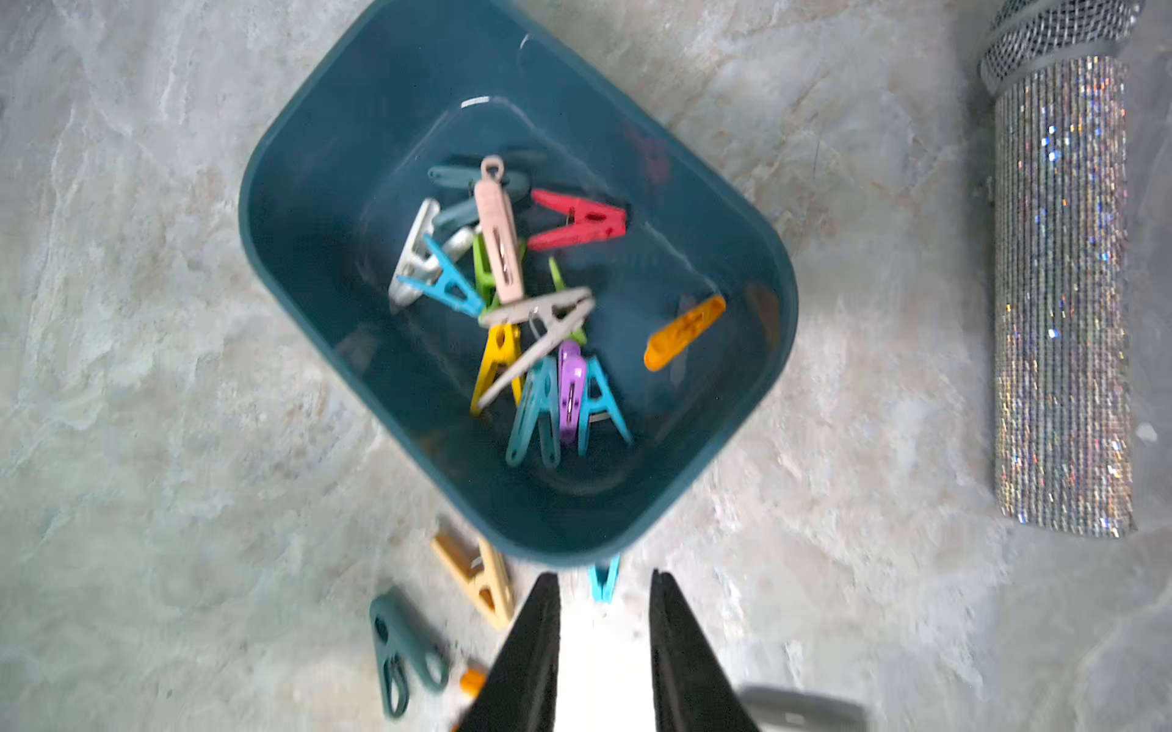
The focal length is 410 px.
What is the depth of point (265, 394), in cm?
25.3
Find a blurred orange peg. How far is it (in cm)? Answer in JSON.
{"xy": [685, 333], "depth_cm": 21.1}
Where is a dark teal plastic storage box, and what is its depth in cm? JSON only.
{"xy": [381, 125], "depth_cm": 24.2}
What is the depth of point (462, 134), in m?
0.243
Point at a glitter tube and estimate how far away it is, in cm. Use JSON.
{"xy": [1059, 285], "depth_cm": 17.0}
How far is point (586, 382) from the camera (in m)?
0.216
